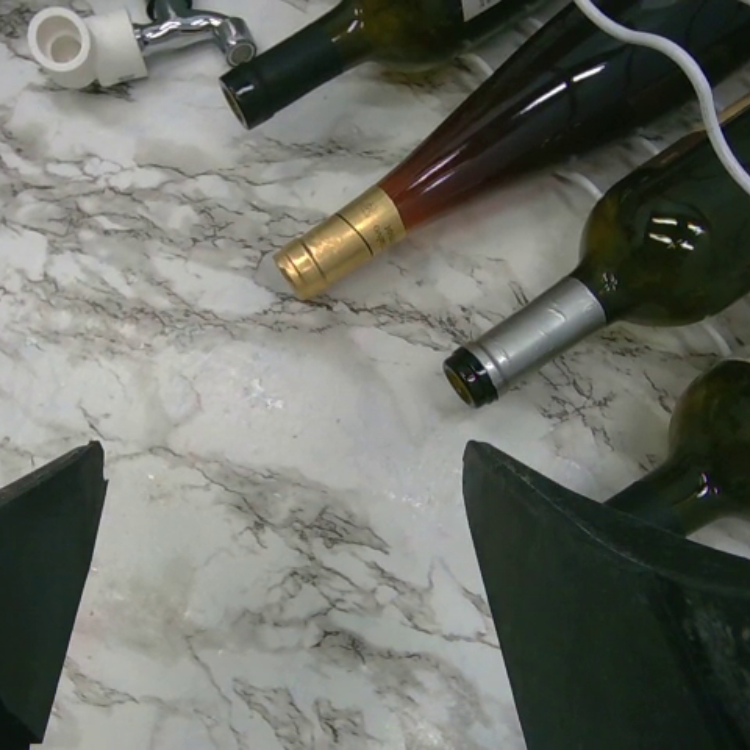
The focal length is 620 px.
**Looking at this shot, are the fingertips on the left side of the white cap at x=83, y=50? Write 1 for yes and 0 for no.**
0

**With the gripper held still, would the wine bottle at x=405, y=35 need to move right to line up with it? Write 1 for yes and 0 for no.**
0

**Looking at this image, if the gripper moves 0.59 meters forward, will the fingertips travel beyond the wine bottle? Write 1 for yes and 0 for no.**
1

